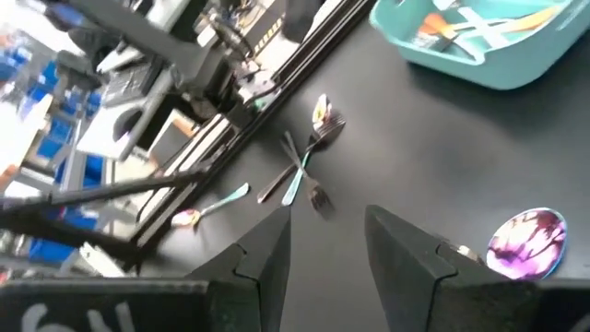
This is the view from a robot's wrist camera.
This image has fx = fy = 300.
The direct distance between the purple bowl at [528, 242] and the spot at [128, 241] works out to 0.645m.
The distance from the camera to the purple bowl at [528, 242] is 0.221m.
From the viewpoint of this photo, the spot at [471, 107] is 0.327m away.
